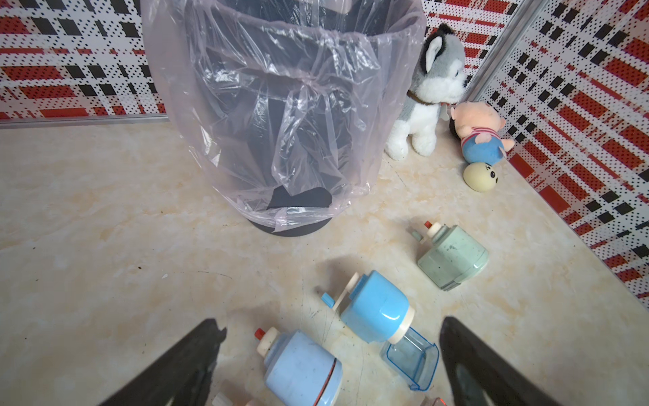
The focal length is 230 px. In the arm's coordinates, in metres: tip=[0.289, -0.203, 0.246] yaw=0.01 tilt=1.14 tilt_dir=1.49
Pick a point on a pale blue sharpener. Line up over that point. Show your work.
Pale blue sharpener: at (302, 365)
Where the gripper would land: (295, 364)
Gap right in the image: about 0.006 m
Gap up in the image: about -0.001 m
Image right, in the arm's axes = (cos(yaw), sin(yaw)) = (cos(0.01), sin(0.01)) = (1.000, 0.010)
Image up, in the arm's axes = (-sin(yaw), cos(yaw)) = (-0.010, 1.000)
Move = gap right * image right + gap up * image up = 0.006 * (1.000, 0.010) + (-0.001) * (-0.010, 1.000) = (0.006, -0.001) m
Goal = tip + move = (0.289, -0.203) + (0.006, -0.001) = (0.295, -0.204) m
Length of the move = sqrt(0.006^2 + (-0.001)^2) = 0.006 m
Already lined up (within 0.02 m)? 0.006 < 0.02, so yes
